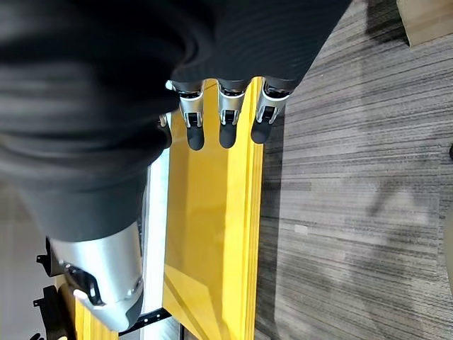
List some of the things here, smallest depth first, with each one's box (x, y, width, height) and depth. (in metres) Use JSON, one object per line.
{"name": "yellow metal panel", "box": [164, 79, 99, 261], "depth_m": 0.641}
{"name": "black metal bracket", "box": [119, 308, 53, 28], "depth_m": 0.871}

